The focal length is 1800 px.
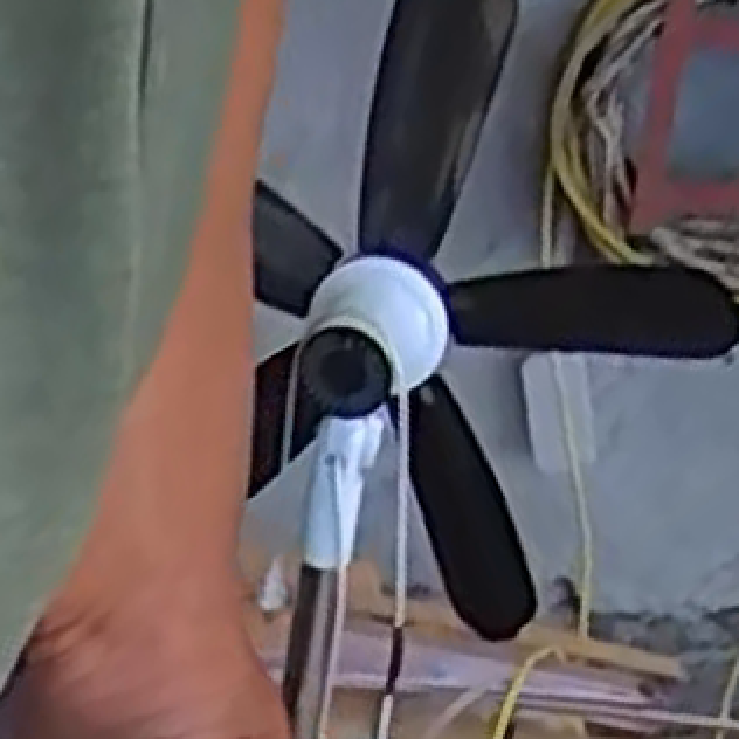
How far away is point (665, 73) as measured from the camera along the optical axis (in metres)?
1.41

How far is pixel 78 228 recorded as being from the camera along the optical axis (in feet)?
0.76

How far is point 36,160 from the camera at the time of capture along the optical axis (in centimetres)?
22.6

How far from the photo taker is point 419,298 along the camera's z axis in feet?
3.46

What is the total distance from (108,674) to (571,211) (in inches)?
47.05

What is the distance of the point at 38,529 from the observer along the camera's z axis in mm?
242

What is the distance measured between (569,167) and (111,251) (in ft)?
4.17

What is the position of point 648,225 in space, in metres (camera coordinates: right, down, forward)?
(0.223, -0.113, 1.455)

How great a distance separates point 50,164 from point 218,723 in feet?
0.54

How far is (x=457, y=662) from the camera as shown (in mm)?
1356

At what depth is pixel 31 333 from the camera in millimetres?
234

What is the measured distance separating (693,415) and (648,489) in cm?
8.7

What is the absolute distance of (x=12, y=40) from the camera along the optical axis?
0.22m

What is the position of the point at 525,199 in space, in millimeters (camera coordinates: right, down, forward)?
(134, -145, 1582)

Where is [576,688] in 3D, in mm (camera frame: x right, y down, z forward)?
(169, 260, 1452)

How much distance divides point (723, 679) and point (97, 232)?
164.6cm

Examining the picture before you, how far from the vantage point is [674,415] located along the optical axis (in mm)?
1693
